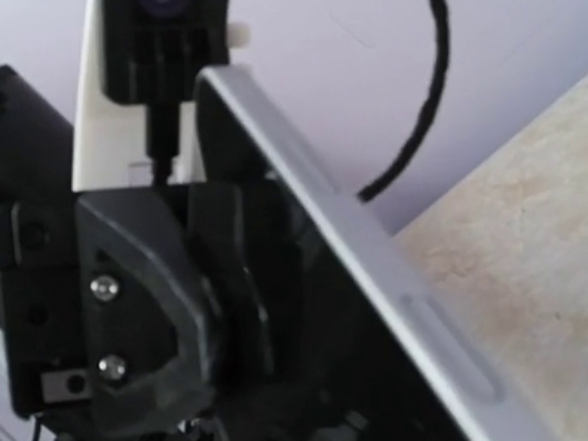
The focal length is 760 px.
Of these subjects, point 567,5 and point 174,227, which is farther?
point 567,5

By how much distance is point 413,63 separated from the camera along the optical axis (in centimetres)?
69.4

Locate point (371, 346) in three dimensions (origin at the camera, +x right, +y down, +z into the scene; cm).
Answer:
(0.9, 1.4, 8.3)

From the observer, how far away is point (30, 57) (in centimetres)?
65.5

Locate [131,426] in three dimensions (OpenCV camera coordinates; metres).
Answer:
(-0.041, 0.052, 0.183)

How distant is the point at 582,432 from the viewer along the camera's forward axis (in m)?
0.365

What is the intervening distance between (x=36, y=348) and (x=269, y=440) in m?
0.112

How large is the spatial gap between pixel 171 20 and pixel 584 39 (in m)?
0.600

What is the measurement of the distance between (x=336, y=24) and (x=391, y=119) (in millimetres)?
103

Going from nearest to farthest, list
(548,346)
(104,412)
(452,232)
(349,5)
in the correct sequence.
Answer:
1. (104,412)
2. (548,346)
3. (452,232)
4. (349,5)

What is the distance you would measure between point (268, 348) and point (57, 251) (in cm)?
10.5

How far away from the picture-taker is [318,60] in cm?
68.6

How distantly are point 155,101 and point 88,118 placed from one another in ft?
0.082

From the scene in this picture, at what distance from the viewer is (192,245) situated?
0.161 m

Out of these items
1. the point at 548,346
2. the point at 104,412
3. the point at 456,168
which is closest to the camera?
the point at 104,412

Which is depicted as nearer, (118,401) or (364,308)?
(364,308)

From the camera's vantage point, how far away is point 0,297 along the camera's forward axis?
203 millimetres

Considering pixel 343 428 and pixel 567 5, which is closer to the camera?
pixel 343 428

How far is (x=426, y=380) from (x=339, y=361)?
0.80 inches

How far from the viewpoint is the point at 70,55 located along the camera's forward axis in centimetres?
65.8

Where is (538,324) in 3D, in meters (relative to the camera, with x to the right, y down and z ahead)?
(0.151, 0.063, 0.458)

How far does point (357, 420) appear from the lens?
0.088 metres

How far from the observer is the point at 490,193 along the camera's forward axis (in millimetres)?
630
